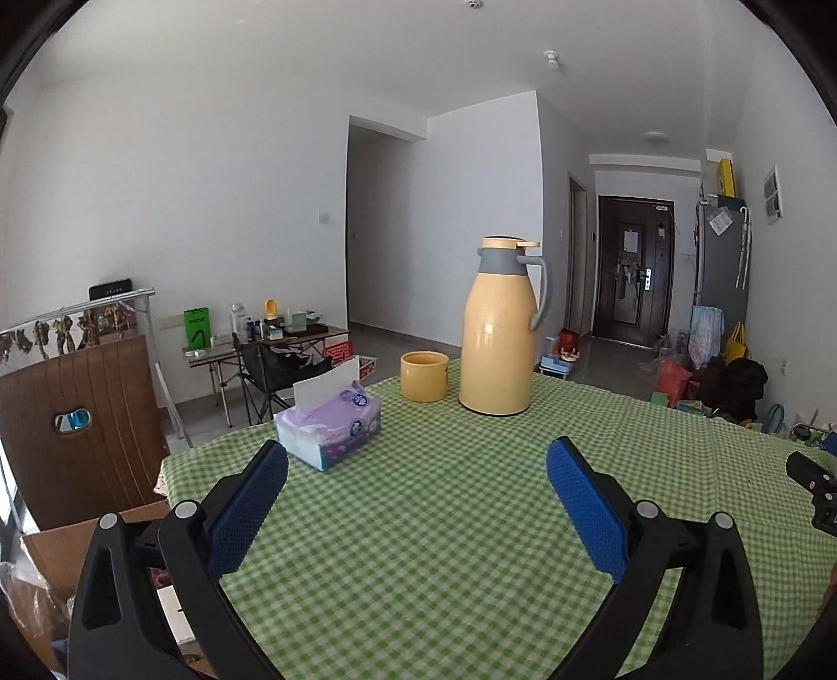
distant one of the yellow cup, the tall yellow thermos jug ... The yellow cup
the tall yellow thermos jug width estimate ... 129 millimetres
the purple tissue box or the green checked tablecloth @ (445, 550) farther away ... The purple tissue box
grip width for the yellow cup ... 92 millimetres
